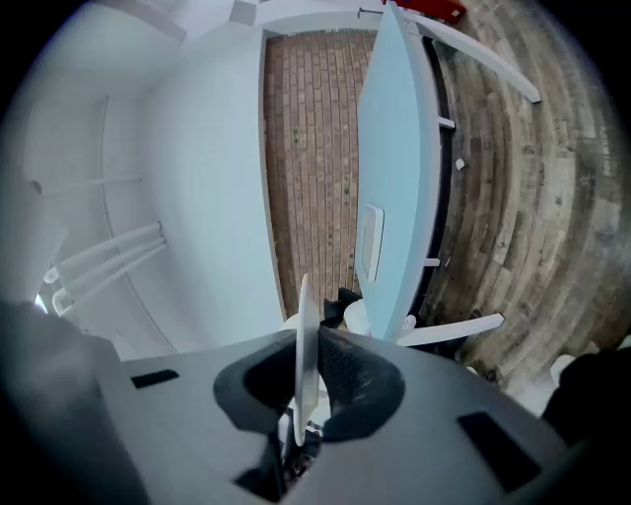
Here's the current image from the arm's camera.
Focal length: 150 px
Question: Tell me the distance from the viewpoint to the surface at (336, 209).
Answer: 1102 mm

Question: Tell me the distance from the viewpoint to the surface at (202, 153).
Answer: 904 mm

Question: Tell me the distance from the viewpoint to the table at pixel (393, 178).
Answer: 395 mm

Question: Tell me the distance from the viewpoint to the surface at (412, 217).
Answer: 310 mm

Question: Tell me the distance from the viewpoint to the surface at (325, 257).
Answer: 1273 mm

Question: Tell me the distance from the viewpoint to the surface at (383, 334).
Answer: 474 mm

